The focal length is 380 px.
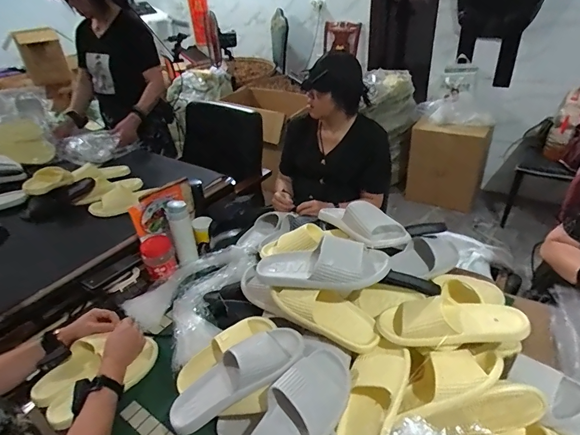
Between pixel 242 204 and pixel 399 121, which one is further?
pixel 399 121

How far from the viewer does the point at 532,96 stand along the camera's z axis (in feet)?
6.828

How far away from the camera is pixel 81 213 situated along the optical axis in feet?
4.187

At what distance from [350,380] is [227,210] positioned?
0.771m

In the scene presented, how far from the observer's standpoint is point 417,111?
229.3 cm

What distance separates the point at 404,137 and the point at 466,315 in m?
1.797

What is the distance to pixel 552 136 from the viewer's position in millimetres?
1894

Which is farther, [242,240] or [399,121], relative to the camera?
[399,121]

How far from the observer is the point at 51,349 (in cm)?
87.6

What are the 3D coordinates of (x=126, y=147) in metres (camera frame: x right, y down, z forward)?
(-0.681, -0.290, 1.585)

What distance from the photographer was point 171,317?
38.83 inches

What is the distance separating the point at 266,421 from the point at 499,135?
219.0 centimetres

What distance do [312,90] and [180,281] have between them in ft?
2.432

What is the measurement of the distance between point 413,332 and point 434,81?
191.2 cm

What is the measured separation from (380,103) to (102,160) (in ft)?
5.291

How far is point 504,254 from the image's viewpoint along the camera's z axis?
4.475ft

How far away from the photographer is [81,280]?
3.329 ft

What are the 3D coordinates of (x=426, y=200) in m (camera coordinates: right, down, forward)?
(0.841, -0.105, 2.353)

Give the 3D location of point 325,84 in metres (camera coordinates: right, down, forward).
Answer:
(0.118, -0.439, 1.260)

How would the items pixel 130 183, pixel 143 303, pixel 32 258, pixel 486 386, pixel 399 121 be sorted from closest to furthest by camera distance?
pixel 486 386 → pixel 143 303 → pixel 32 258 → pixel 130 183 → pixel 399 121

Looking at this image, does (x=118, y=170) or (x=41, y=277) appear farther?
(x=118, y=170)

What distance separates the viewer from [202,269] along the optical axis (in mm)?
1124

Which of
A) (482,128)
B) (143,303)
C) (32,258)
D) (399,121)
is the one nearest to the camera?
(143,303)
